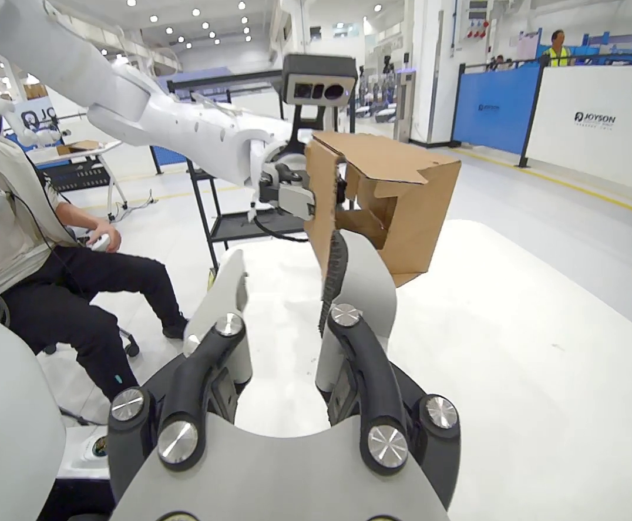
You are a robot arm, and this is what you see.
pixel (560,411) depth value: 0.29 meters.
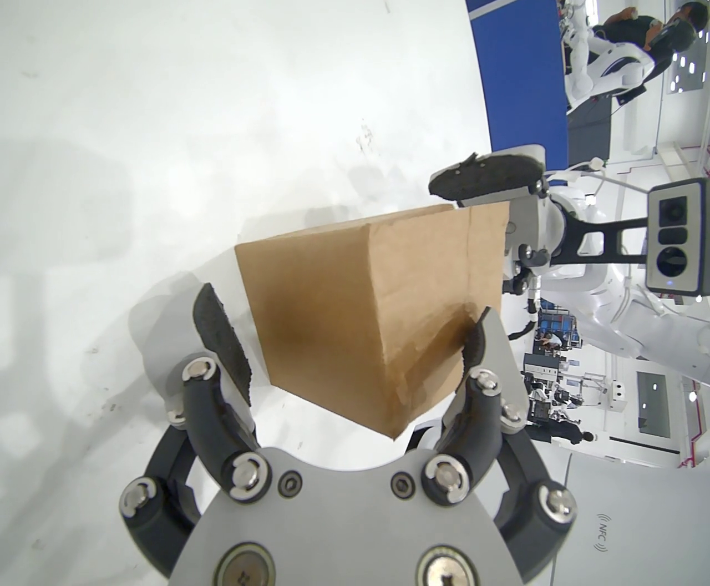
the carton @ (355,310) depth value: 0.09 meters.
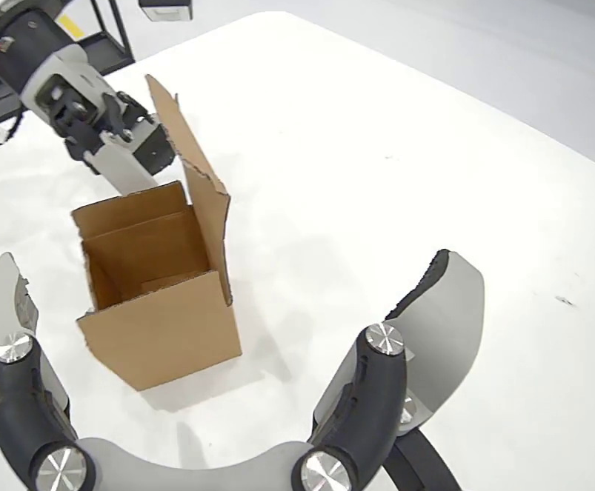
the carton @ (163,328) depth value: 0.19 meters.
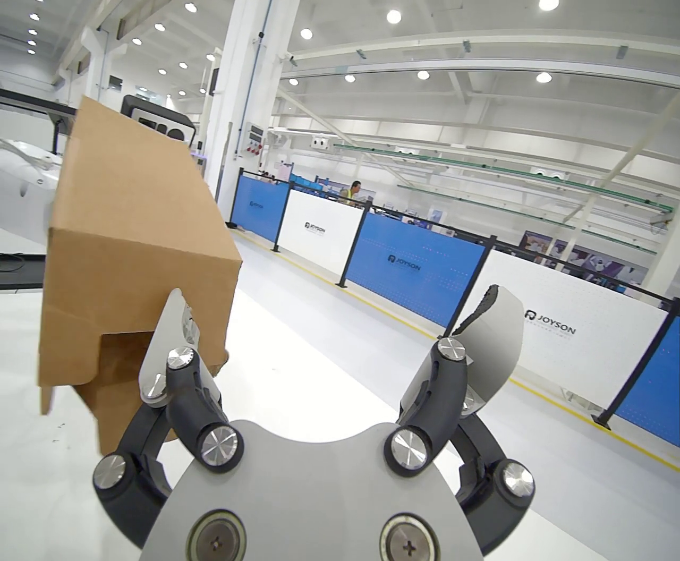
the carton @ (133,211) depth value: 0.13 meters.
